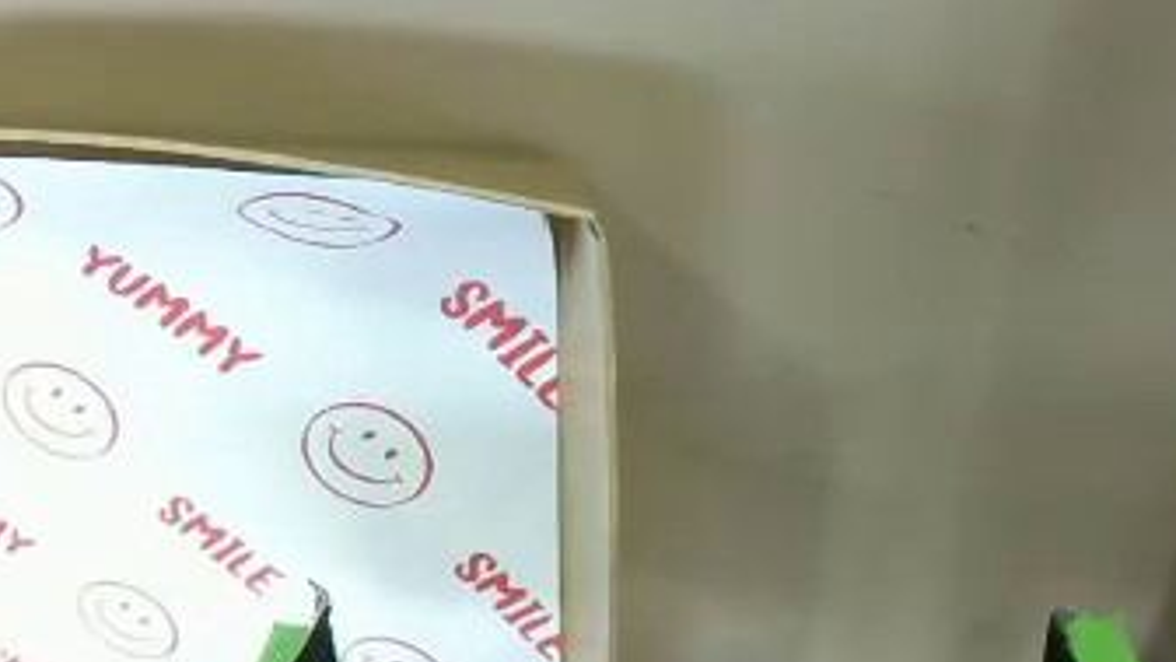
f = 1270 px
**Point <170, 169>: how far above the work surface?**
Relative to the work surface, the height of point <170, 169> is 0.6 inches.

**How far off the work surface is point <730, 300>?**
Relative to the work surface, the height of point <730, 300> is 0.0 inches.

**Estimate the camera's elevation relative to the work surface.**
The lens's height over the work surface is 5.1 inches.

